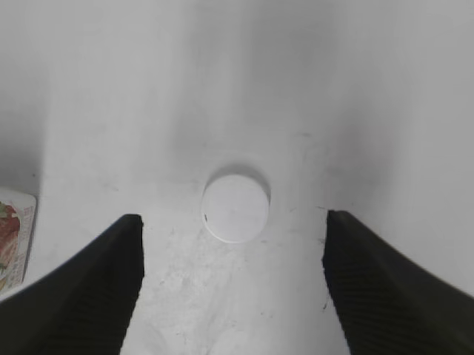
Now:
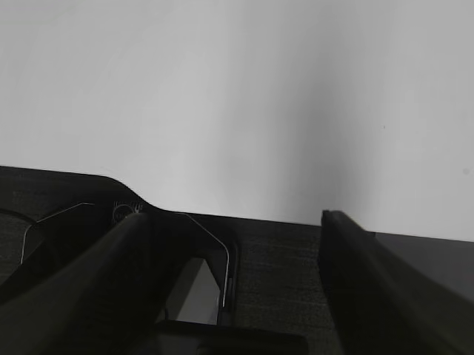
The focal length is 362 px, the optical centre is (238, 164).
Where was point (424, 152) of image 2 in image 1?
out of view
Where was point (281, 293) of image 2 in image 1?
out of view
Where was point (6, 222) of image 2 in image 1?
out of view
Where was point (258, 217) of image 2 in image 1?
out of view
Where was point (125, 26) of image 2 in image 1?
out of view
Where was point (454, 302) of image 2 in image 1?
on the gripper
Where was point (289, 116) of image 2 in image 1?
out of view
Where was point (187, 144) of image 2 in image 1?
out of view
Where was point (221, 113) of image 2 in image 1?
out of view
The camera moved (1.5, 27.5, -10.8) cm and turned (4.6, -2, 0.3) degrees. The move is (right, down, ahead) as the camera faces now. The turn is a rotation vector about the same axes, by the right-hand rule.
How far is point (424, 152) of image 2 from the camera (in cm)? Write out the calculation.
Same point in image 1: out of view, so can't triangulate
Estimated depth: about 30.0 cm
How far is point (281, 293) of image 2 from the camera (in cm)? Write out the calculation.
Same point in image 1: out of view, so can't triangulate
Estimated depth: about 92.1 cm
